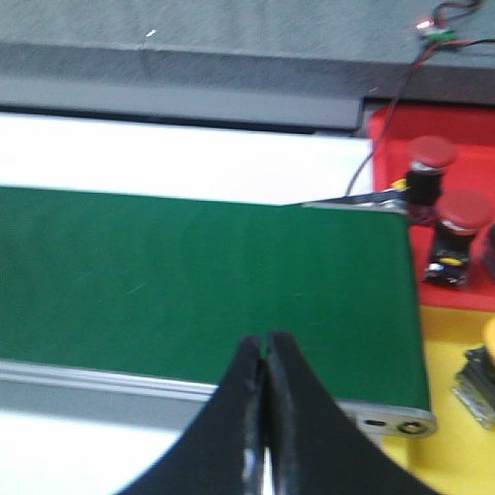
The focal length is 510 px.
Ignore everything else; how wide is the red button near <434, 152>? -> 3.7 centimeters
